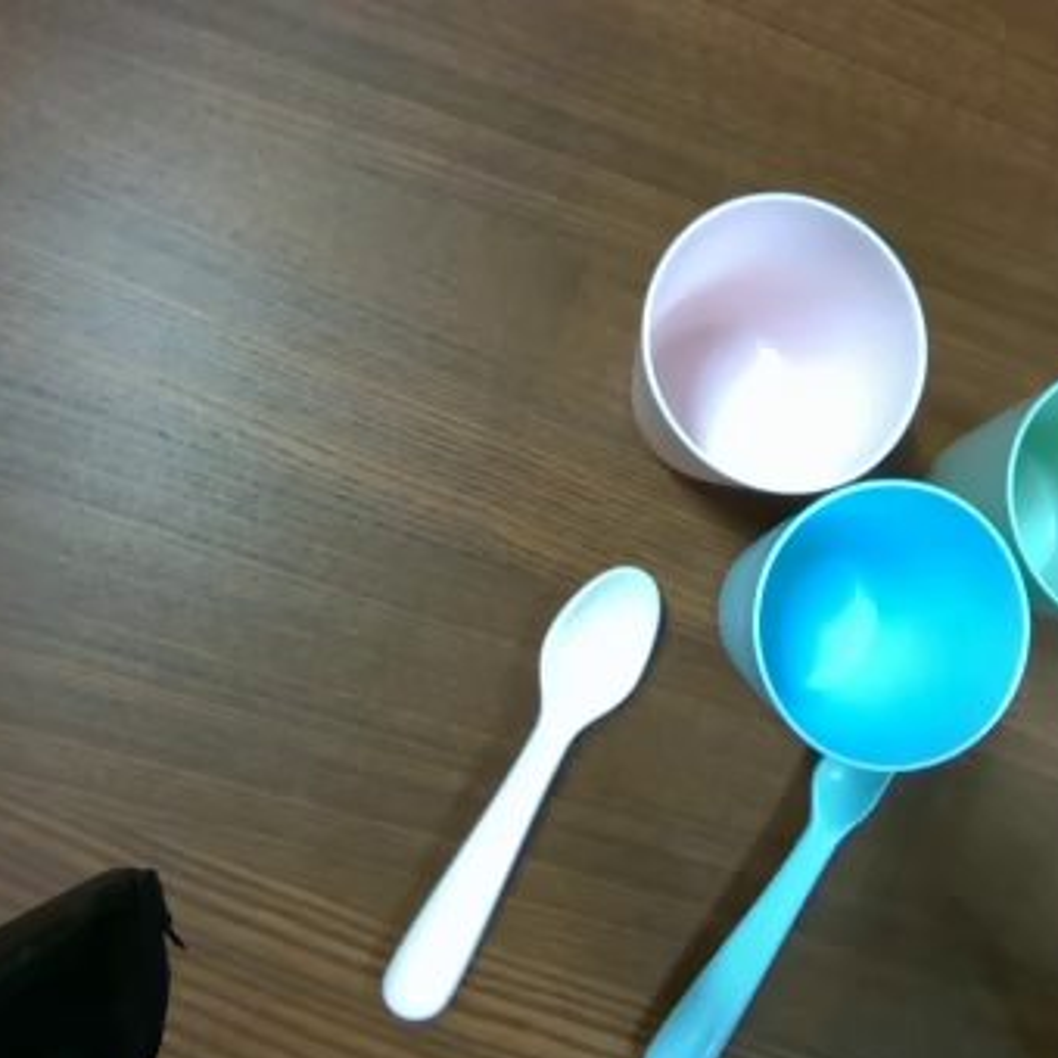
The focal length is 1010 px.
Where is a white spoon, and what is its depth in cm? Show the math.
Location: (611, 617)
Endpoints: (411, 1018), (635, 570)
Apparent size = √((635 - 411)² + (1018 - 570)²) = 501 px
Actual size ≈ 15.9 cm
Depth = focal length × actual size / apparent size = 1010 × 15.9 / 501 = 32.1 cm
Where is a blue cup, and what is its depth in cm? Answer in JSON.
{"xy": [875, 602], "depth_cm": 33.4}
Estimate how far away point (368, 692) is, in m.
0.322
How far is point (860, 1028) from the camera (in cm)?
34.7
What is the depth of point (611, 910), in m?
0.333
